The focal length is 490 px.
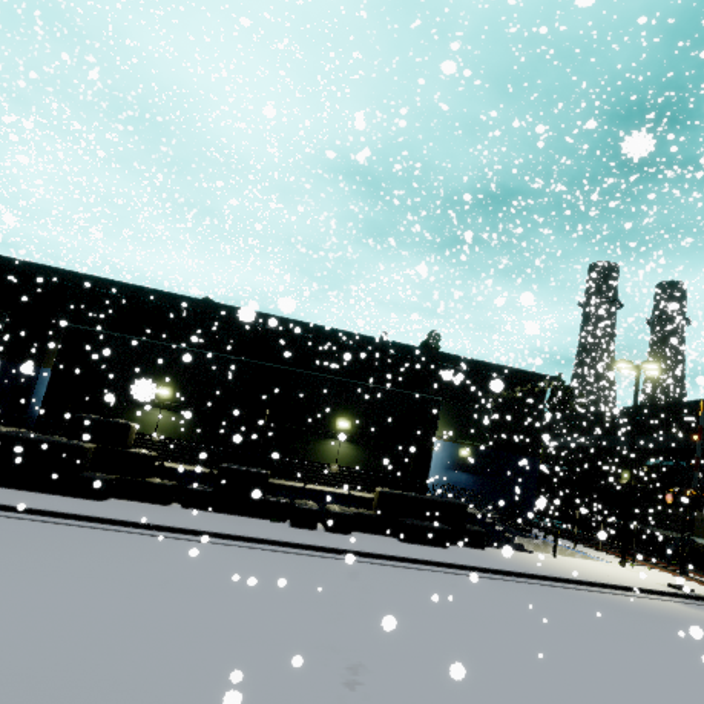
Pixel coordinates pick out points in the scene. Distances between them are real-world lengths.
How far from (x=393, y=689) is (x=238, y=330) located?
26186 millimetres

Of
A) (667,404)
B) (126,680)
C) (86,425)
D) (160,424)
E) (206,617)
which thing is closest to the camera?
(126,680)

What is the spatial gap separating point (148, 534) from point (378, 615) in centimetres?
796

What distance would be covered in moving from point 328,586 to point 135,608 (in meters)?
4.75

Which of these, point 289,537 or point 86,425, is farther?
point 86,425

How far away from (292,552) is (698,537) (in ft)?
77.9

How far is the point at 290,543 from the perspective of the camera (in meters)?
15.8

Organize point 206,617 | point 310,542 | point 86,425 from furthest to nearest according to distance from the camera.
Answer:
point 86,425
point 310,542
point 206,617

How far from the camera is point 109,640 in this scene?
25.0 ft

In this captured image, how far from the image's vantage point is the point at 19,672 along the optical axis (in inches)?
252

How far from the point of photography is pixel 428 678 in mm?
7655

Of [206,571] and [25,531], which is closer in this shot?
[206,571]

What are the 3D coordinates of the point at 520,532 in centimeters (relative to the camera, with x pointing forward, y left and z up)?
(2811, -1018, -1096)

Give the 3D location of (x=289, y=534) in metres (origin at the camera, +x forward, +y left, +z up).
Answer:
(17.10, 2.10, -6.42)

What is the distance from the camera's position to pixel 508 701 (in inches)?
283

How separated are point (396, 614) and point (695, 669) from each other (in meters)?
6.63

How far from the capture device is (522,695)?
7456 mm

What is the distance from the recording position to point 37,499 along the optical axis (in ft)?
54.6

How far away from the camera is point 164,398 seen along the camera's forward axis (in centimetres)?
2244

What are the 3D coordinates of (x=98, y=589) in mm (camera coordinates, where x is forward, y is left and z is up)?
(9770, 4797, -4616)

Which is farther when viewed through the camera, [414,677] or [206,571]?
[206,571]

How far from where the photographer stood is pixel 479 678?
311 inches

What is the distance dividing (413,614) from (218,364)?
595 inches
